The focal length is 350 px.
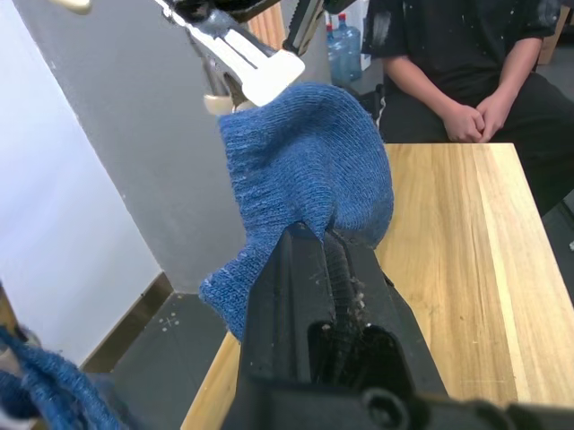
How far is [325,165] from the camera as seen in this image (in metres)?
0.108

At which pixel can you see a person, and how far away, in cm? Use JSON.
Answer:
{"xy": [466, 63], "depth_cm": 87.8}

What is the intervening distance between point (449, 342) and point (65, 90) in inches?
38.50

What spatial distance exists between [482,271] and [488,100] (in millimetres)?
679

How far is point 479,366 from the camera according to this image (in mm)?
269

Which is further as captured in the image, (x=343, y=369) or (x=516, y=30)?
(x=516, y=30)

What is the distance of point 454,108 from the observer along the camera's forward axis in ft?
2.810

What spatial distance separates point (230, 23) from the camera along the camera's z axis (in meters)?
0.137

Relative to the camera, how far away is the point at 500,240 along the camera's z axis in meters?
0.365

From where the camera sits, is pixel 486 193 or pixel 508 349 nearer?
pixel 508 349

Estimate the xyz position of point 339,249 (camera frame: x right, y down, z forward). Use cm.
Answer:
(1.2, 0.8, 8.4)

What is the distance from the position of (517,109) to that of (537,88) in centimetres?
7.6

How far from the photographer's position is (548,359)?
0.854ft

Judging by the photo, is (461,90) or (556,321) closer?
(556,321)

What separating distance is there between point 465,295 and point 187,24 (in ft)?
1.031

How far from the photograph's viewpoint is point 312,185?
10.3cm

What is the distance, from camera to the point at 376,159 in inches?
4.53

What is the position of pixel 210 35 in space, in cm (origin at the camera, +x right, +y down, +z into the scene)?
(-3.0, -7.0, 13.6)
